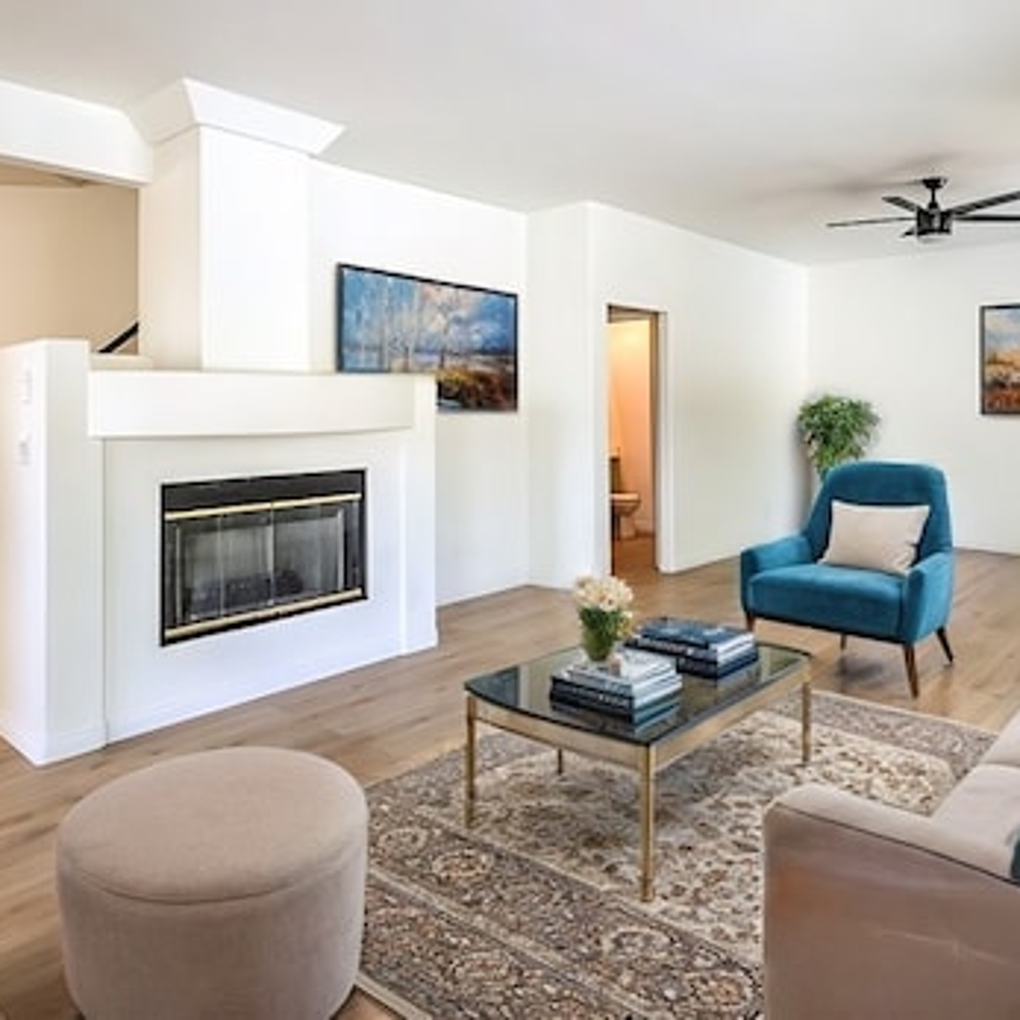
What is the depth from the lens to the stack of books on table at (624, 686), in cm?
243.3
